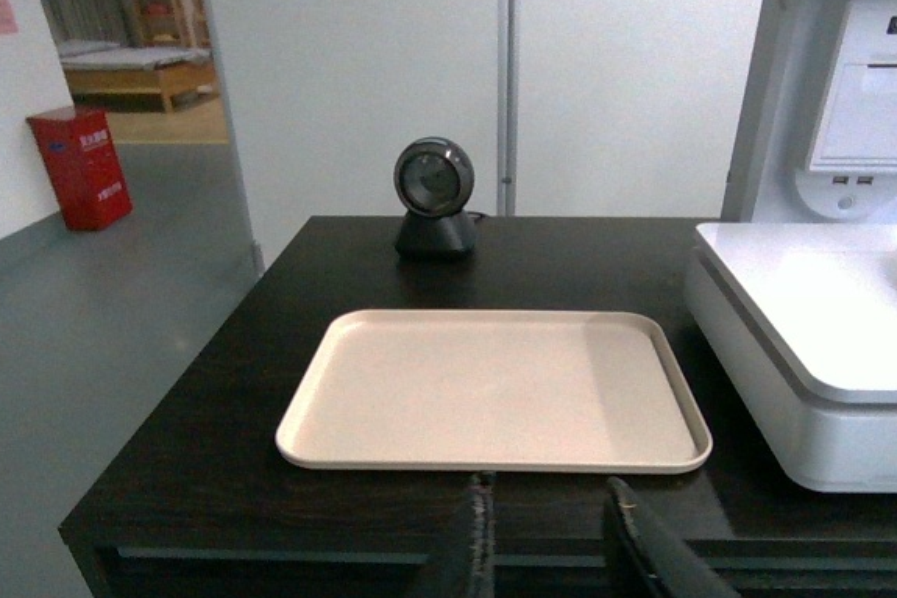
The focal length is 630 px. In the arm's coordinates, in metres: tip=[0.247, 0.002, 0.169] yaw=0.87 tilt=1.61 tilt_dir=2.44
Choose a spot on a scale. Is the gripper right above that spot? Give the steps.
Scale: pixel (843, 392)
Where the gripper would land: below the picture
Error right in the picture ≈ 0.194 m
Error up in the picture ≈ 0.223 m
Picture right, in the arm's axes = (cos(yaw), sin(yaw)) = (cos(0.87), sin(0.87)) = (0.645, 0.764)
Picture up, in the arm's axes = (-sin(yaw), cos(yaw)) = (-0.764, 0.645)
Move = error right × picture right + error up × picture up = 0.194 × (0.645, 0.764) + 0.223 × (-0.764, 0.645) = (-0.045, 0.292) m
Target = tip + move = (0.247, 0.002) + (-0.045, 0.292) = (0.202, 0.294) m
Length of the move = √((-0.045)² + 0.292²) = 0.295 m
Lined up (within 0.02 m)? 0.295 ≥ 0.02, so no
